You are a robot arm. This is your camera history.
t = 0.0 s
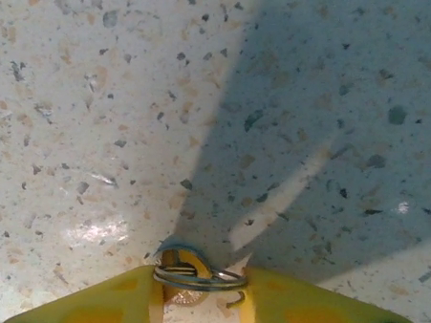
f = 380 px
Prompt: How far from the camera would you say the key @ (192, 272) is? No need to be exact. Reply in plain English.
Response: That's 9 centimetres.

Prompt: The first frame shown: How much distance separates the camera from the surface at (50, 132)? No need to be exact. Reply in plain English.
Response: About 9 centimetres from the camera.

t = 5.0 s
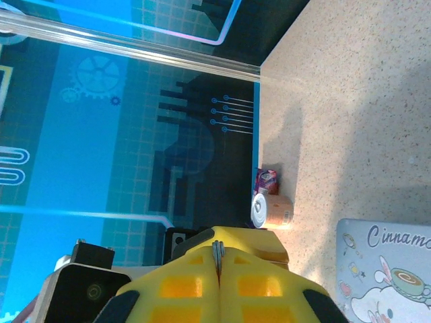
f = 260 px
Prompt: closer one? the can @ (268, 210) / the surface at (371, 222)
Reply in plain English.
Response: Closer: the surface at (371, 222)

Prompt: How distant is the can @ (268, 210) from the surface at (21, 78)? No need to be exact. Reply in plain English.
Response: 75 centimetres

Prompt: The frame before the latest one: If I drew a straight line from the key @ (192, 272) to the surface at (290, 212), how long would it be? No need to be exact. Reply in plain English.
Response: Estimated: 3 centimetres.

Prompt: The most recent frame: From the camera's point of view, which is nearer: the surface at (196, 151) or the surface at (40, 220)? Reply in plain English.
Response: The surface at (40, 220), it seems.

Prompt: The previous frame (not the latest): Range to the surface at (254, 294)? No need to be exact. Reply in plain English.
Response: Approximately 8 centimetres.

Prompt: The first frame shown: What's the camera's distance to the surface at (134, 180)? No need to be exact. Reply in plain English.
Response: The camera is 9 centimetres from the surface at (134, 180).

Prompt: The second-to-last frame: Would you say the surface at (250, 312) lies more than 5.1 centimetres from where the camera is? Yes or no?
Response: Yes.

